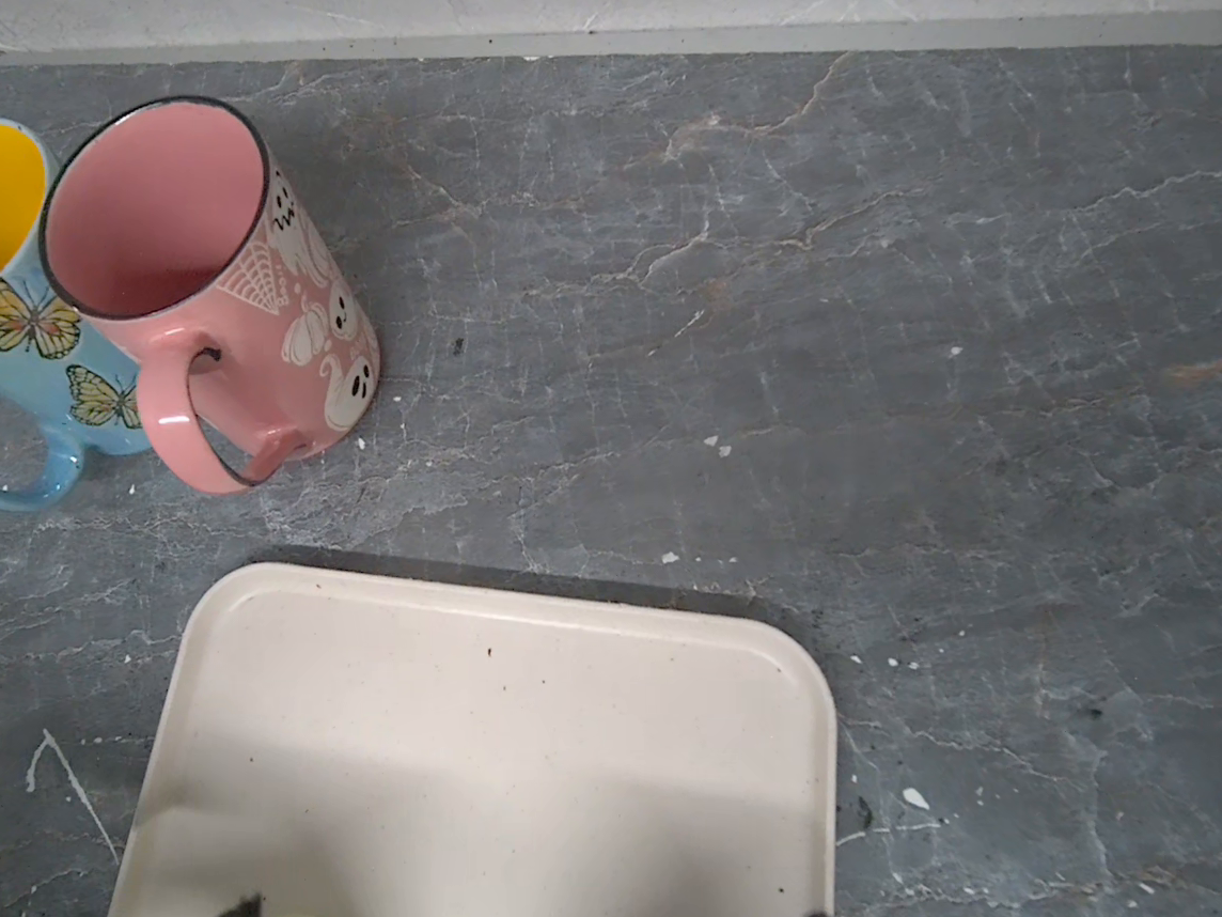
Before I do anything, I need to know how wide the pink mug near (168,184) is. 3.1 in.
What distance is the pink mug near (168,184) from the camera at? 10.9 in.
